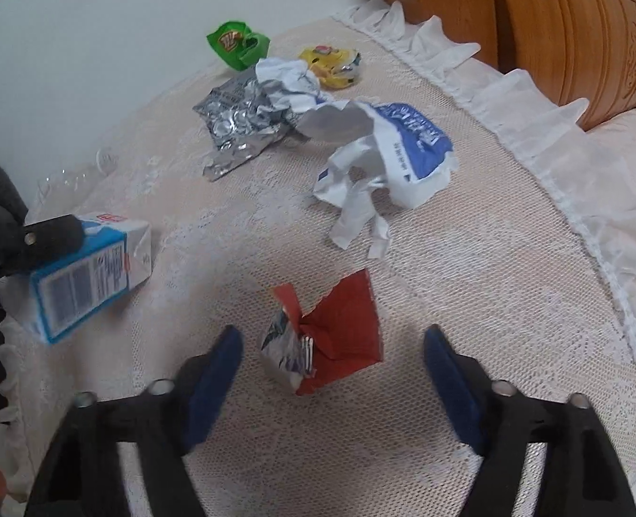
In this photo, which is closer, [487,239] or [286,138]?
[487,239]

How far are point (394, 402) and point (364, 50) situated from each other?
316 millimetres

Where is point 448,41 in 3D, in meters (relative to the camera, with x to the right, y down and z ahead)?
(0.135, -0.229, 0.224)

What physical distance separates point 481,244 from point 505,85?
0.16 meters

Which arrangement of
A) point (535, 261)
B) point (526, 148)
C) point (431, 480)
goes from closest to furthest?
1. point (431, 480)
2. point (535, 261)
3. point (526, 148)

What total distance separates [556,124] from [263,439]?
28.1 cm

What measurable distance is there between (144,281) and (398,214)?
0.18 m

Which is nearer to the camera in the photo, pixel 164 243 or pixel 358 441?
pixel 358 441

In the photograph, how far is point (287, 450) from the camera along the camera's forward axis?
0.12m

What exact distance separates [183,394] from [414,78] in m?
0.27

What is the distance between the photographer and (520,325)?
0.379 ft

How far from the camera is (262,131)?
19.3cm

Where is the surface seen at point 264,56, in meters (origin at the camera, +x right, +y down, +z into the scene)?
(-0.059, -0.212, 0.252)

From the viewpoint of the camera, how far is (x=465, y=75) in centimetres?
19.7

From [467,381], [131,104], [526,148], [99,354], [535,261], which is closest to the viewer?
[467,381]

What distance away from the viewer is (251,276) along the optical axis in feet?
0.55

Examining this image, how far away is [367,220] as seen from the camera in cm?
14.9

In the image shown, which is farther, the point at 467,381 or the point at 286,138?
the point at 286,138

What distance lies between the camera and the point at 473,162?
16.1 cm

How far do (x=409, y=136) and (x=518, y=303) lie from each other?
9.8 centimetres

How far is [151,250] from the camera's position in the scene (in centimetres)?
20.0

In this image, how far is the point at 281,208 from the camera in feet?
0.60

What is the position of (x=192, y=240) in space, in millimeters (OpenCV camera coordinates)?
(-88, -12, 192)
